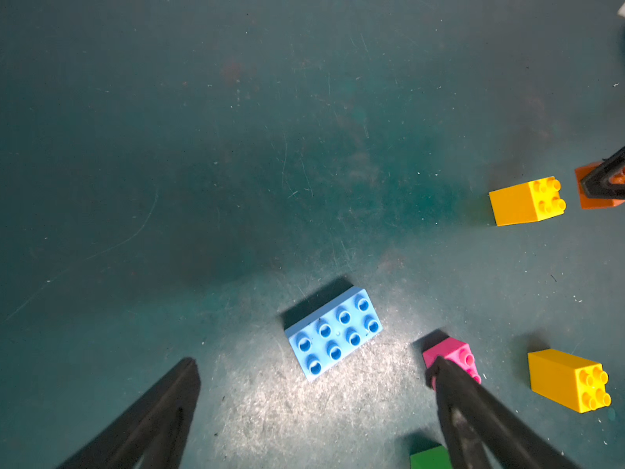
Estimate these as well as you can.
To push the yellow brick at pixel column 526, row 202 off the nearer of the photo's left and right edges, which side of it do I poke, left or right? left
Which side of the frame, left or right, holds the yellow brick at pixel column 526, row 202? right
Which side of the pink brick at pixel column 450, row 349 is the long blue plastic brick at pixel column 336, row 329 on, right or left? left
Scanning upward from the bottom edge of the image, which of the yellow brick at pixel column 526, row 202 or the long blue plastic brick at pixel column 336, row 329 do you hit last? the yellow brick
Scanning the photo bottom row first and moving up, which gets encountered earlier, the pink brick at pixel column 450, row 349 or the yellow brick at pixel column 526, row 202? the pink brick
